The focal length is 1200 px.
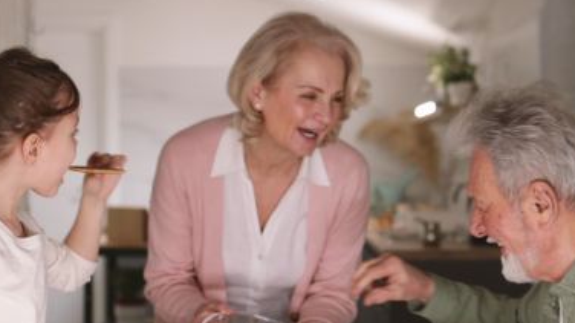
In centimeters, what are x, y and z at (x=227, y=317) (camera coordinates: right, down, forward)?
(-11, 28, 213)

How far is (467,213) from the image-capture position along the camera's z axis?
582 centimetres

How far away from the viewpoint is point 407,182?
7964mm

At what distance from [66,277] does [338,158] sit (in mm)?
726

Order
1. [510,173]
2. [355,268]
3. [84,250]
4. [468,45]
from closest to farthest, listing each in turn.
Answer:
[510,173], [84,250], [355,268], [468,45]

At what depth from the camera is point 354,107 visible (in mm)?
2638

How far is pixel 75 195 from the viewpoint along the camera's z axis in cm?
746

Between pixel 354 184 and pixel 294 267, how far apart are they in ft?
0.74

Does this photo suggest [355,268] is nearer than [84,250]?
No

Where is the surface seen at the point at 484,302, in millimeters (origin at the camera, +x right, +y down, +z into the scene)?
(379, 272, 2306)

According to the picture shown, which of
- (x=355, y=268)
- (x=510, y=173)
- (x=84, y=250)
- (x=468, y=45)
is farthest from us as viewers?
(x=468, y=45)

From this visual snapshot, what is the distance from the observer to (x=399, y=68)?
820 centimetres

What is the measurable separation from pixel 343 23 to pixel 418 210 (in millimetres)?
1626

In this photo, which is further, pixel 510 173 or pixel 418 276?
pixel 418 276

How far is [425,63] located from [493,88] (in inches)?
247

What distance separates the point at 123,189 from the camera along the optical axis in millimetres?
7963

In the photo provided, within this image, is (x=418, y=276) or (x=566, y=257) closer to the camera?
(x=566, y=257)

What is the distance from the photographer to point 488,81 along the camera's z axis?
6.43 metres

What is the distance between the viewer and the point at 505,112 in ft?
6.01

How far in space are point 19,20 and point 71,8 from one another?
386 cm

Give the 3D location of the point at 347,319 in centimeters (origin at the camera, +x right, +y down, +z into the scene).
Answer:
(13, 34, 256)

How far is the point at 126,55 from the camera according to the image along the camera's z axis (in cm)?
796

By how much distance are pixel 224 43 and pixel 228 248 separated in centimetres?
558
